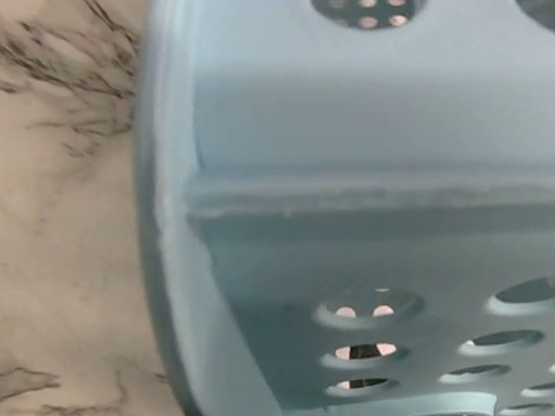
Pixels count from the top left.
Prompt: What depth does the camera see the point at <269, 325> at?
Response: About 6.3 cm from the camera.

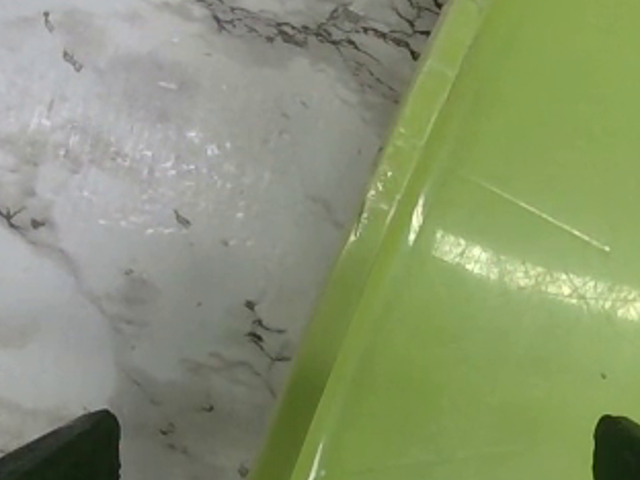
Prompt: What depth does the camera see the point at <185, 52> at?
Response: About 25.1 cm from the camera.

